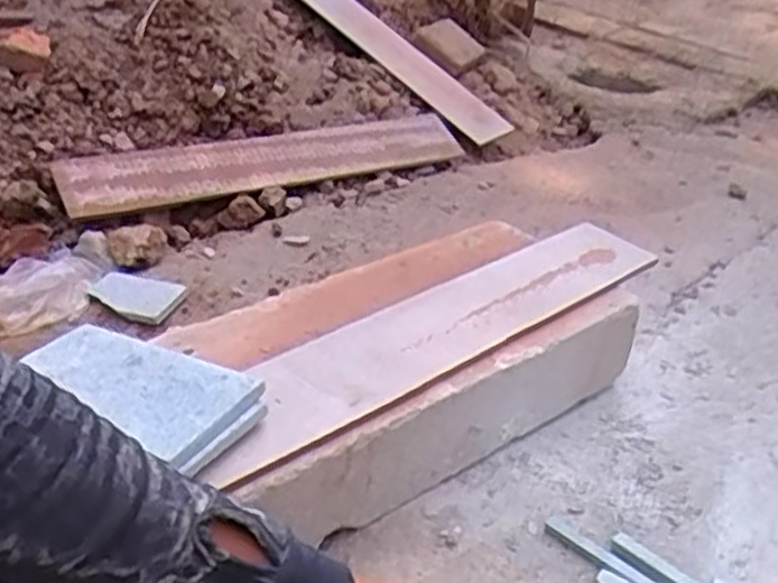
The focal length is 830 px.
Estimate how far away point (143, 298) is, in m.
0.904
